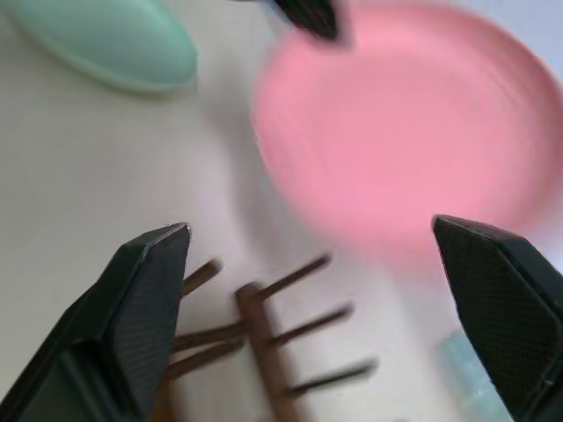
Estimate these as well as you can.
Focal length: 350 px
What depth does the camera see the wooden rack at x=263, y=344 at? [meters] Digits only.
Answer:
0.255
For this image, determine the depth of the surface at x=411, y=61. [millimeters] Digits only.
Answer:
252
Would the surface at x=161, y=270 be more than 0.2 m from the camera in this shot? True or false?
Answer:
False
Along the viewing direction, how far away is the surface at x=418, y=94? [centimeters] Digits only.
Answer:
24.5
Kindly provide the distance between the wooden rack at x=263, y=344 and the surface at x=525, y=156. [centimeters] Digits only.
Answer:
21.7
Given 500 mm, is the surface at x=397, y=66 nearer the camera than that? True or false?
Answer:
True
